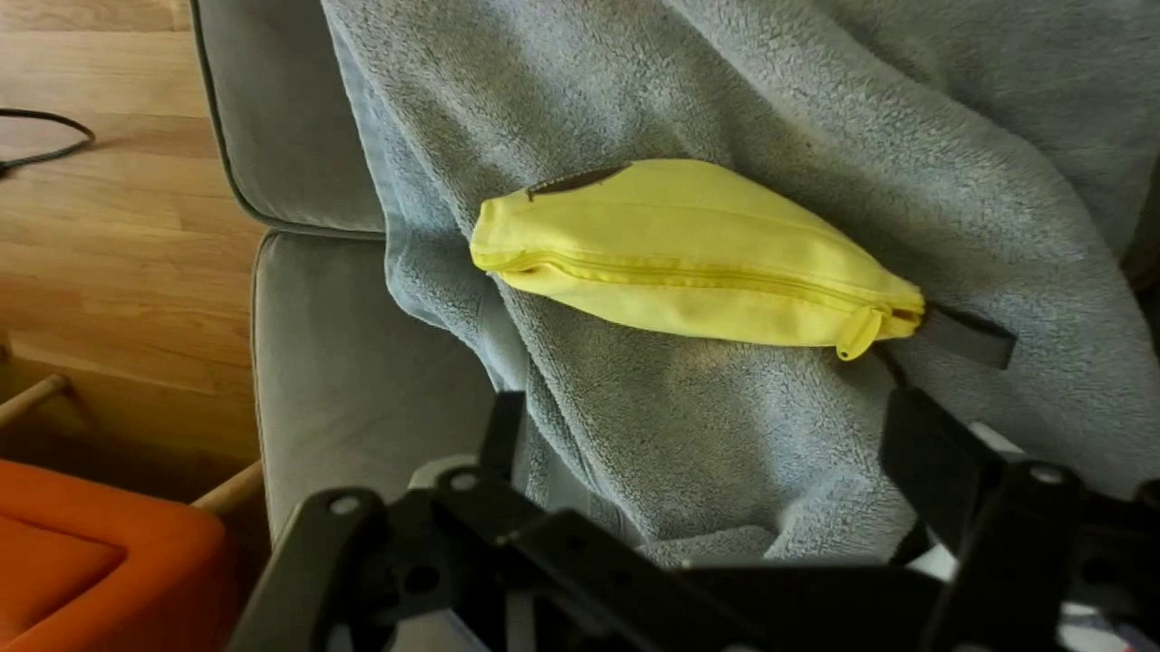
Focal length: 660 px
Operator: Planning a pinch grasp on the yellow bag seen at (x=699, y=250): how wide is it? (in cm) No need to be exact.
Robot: 8 cm
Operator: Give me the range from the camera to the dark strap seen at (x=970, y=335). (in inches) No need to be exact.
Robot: 10 in
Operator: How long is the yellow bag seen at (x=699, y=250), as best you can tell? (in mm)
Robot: 194 mm
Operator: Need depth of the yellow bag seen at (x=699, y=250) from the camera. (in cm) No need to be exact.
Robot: 29 cm
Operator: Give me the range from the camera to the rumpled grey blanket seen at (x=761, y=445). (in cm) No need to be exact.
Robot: 34 cm
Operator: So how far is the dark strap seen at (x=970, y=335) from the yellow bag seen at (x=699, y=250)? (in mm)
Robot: 110 mm
